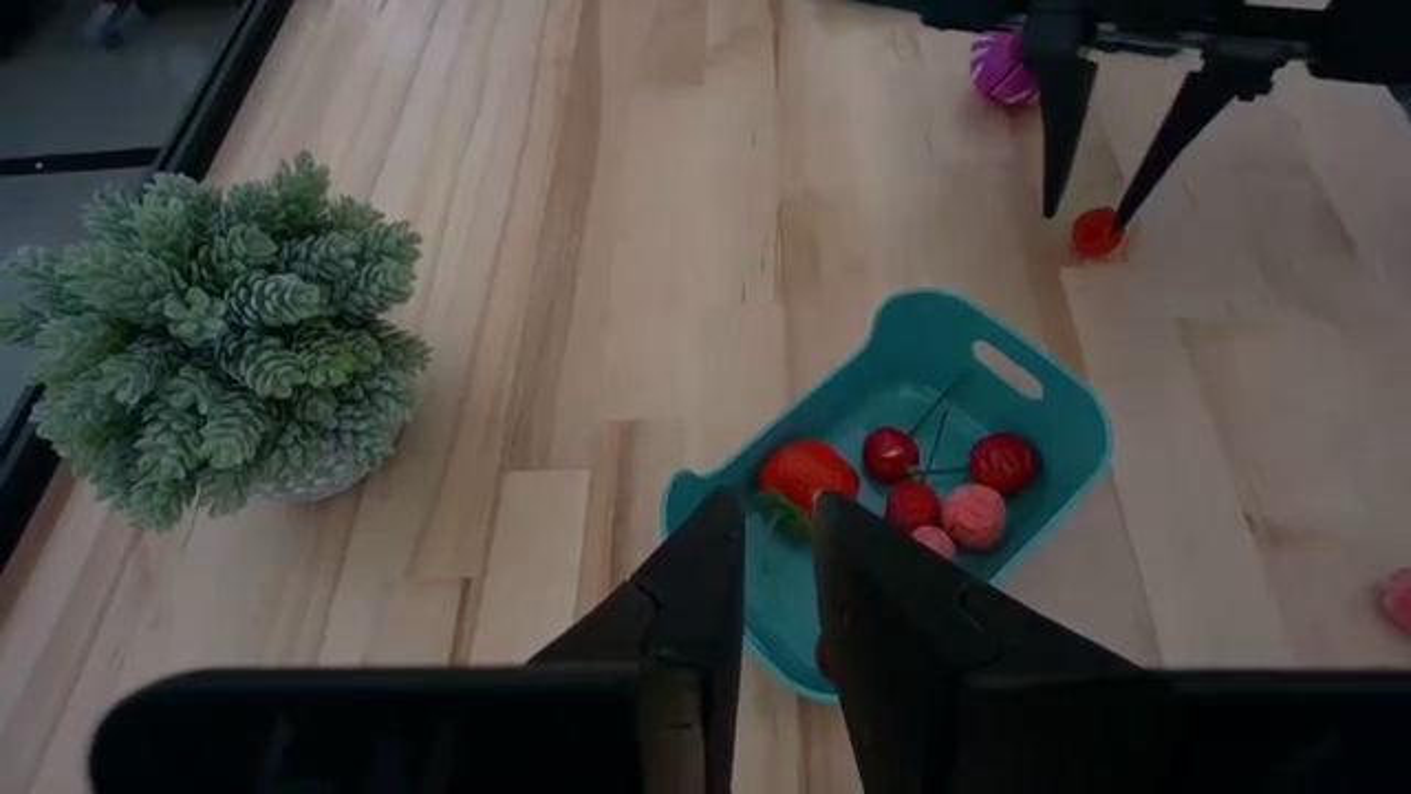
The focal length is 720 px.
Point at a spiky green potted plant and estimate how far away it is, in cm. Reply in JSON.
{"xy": [228, 373], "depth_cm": 25.1}
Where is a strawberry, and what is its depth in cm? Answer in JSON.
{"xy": [1002, 453], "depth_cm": 29.2}
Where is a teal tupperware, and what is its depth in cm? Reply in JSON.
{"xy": [933, 338], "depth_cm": 30.9}
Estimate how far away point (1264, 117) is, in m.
0.397
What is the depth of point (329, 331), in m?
0.263
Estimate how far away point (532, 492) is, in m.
0.329
